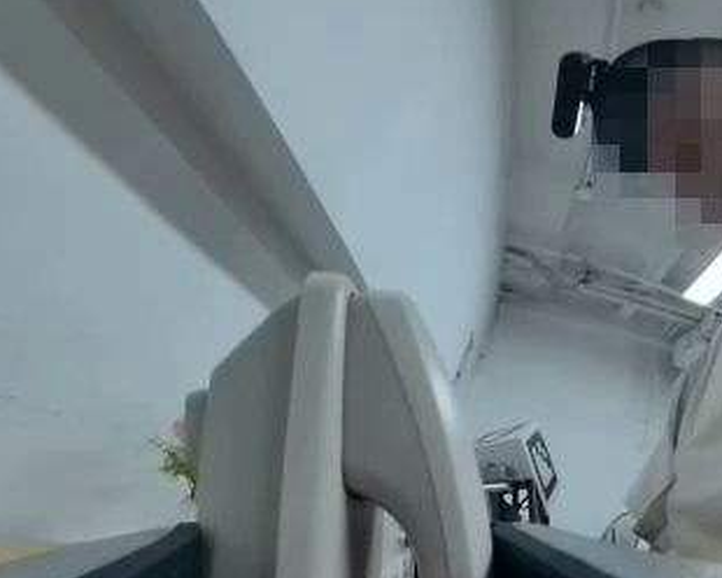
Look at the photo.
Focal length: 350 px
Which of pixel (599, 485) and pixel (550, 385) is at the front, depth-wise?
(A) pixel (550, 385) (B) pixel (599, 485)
B
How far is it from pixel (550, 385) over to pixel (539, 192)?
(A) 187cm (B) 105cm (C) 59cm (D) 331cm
A
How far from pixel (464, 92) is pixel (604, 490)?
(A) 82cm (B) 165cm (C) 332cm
C
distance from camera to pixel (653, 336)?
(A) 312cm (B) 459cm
A
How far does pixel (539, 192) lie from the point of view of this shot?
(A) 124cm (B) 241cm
B
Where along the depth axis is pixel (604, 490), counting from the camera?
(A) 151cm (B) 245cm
B
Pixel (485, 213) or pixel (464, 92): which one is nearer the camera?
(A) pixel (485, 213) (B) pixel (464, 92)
B
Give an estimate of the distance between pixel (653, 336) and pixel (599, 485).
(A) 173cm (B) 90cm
A
